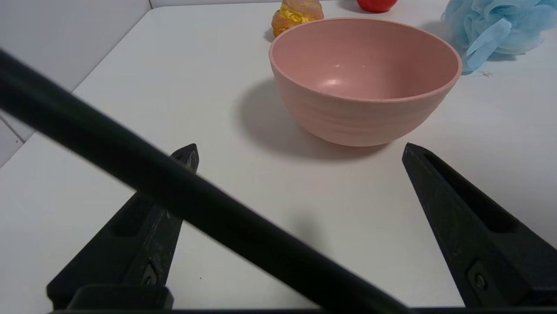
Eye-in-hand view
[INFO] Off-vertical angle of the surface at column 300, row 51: 16 deg
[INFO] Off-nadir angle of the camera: 45 deg
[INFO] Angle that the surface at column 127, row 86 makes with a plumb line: 90 deg
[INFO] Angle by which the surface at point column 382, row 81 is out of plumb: 37 deg
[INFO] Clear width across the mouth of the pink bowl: 137 mm
